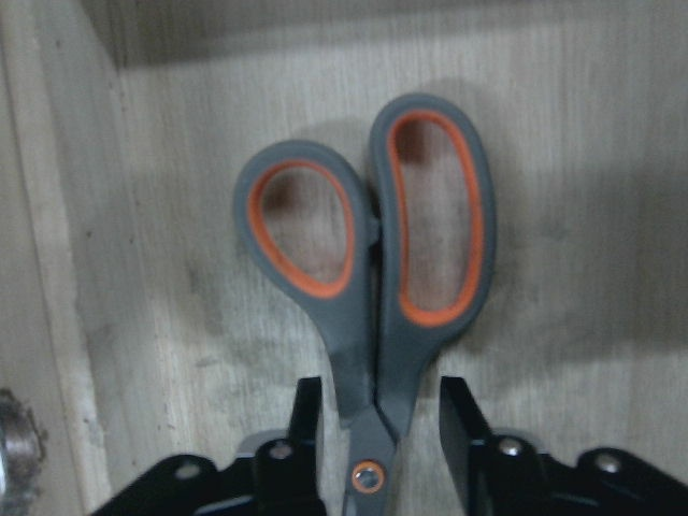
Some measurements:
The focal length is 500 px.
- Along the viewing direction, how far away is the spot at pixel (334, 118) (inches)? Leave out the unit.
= 6.2
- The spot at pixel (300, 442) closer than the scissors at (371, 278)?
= Yep
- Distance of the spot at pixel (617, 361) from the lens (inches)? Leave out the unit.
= 6.5
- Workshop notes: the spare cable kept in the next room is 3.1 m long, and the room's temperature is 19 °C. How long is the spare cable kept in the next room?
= The spare cable is 3.1 m long.
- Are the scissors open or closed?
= Closed.
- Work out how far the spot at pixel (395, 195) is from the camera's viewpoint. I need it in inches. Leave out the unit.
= 5.6
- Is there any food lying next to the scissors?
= No, there isn't any.
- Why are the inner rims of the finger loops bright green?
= They're orange, not green.
